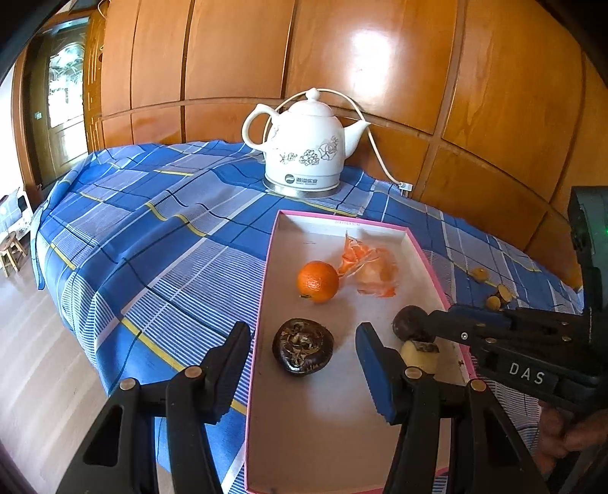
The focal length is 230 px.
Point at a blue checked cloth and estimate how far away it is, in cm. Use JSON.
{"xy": [151, 241], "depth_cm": 24.3}
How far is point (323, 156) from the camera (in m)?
0.36
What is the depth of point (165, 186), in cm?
40.1
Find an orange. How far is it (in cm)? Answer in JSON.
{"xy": [317, 278], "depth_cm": 20.7}
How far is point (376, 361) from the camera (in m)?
0.09
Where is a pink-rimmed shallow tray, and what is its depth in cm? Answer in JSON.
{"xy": [317, 436], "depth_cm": 13.4}
